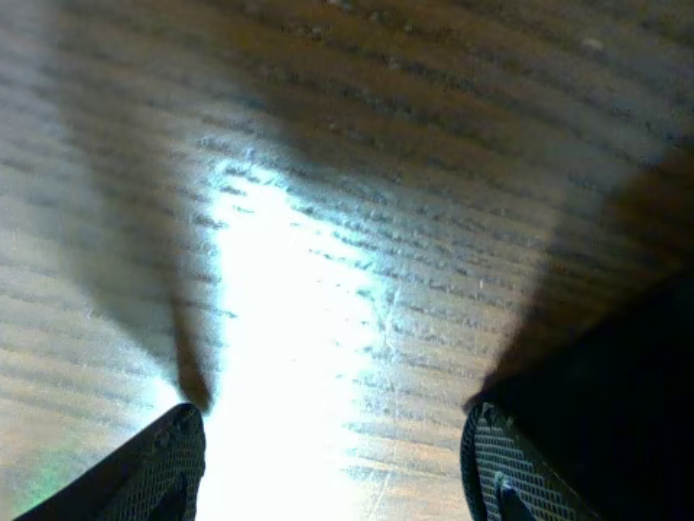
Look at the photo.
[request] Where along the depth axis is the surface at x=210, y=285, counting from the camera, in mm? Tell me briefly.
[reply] 74 millimeters from the camera.
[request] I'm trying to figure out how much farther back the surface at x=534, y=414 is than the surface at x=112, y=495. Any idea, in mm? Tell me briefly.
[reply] 33 millimeters farther.
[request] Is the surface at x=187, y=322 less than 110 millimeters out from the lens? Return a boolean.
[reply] True
